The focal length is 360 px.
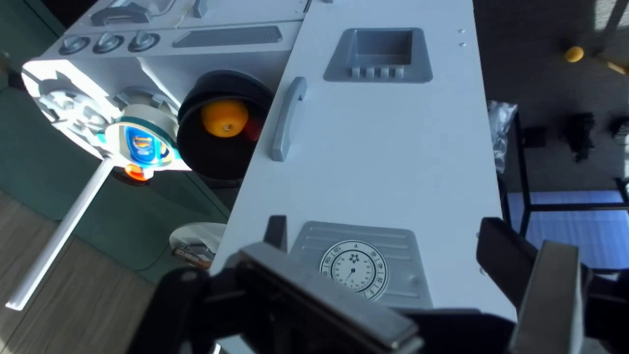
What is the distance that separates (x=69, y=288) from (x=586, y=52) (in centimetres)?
300.9

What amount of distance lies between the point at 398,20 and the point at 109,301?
2.447 metres

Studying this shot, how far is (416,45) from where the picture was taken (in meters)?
0.493

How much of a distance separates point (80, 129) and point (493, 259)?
0.877 meters

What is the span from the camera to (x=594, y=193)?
2.560 m

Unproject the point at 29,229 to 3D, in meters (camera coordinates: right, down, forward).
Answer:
(-1.437, 0.250, 1.803)

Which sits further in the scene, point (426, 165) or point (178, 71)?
point (178, 71)

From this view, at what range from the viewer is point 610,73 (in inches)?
71.50

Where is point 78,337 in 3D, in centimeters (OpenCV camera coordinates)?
(-136.5, 90.5, 206.6)

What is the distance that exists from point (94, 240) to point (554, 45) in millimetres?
2698

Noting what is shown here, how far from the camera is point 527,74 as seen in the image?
1.902 meters

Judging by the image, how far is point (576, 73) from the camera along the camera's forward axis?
1849 millimetres

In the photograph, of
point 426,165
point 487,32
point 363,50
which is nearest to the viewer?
point 426,165

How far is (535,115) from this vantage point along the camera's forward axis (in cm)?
211.4

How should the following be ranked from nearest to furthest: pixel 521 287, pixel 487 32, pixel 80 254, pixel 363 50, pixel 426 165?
pixel 521 287 < pixel 426 165 < pixel 363 50 < pixel 487 32 < pixel 80 254

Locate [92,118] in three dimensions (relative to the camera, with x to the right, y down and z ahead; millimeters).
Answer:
(-477, -130, 768)

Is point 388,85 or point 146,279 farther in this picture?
point 146,279

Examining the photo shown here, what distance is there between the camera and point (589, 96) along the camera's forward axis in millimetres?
1947

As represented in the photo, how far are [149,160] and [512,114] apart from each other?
1.989 meters

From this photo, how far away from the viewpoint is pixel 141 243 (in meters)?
2.319

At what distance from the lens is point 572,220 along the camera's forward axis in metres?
2.504

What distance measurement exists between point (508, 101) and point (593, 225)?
117.6cm

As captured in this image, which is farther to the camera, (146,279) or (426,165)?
(146,279)
